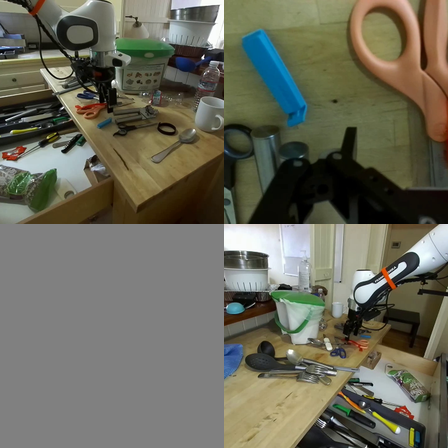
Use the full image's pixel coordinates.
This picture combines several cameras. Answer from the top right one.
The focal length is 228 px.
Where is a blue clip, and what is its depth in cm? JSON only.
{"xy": [274, 78], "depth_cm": 14.2}
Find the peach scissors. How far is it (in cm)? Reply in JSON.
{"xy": [414, 84], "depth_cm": 15.0}
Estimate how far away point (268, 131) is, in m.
0.161
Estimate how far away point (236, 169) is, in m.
0.184
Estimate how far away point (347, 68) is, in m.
0.152
